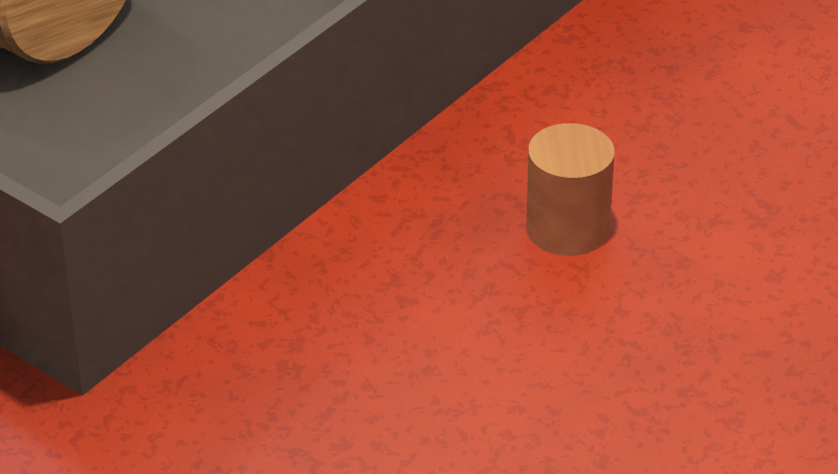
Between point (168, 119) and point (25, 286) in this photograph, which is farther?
point (168, 119)

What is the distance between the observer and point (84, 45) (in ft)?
3.141

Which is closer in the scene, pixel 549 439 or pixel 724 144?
pixel 549 439

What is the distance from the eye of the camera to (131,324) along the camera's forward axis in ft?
2.741

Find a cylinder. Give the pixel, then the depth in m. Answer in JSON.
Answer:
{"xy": [569, 189], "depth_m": 0.860}

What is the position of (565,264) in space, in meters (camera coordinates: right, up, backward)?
(0.051, -0.009, -0.877)

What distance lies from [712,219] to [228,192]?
0.174m

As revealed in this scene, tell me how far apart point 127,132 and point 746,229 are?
228mm

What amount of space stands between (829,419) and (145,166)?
23.5cm

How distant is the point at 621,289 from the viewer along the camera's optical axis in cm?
86.7

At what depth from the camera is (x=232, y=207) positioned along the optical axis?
0.855 m

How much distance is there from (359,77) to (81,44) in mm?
129

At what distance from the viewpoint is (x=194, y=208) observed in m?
0.836

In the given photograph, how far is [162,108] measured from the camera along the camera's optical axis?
0.939m

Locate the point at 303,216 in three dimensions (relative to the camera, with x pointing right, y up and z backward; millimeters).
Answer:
(-41, 7, -894)

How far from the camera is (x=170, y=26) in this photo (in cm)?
97.7

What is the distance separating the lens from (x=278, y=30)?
0.975 metres
